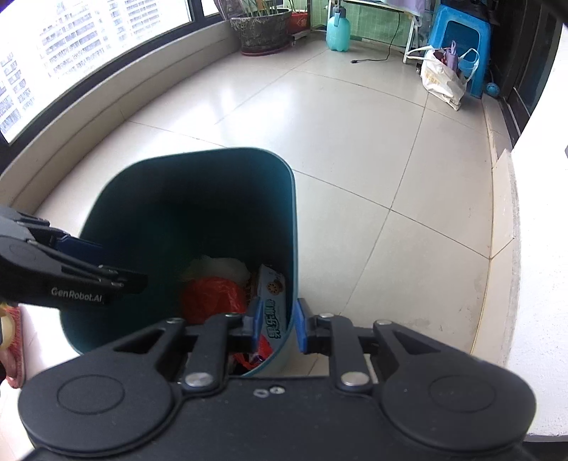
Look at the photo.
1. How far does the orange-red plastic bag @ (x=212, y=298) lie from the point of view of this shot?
336 millimetres.
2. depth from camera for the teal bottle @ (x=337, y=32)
1077 millimetres.
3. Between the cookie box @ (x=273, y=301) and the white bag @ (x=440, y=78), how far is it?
1093 millimetres.
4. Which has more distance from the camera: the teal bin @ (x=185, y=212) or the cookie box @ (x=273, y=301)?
The cookie box.
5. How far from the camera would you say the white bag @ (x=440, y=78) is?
783 millimetres.
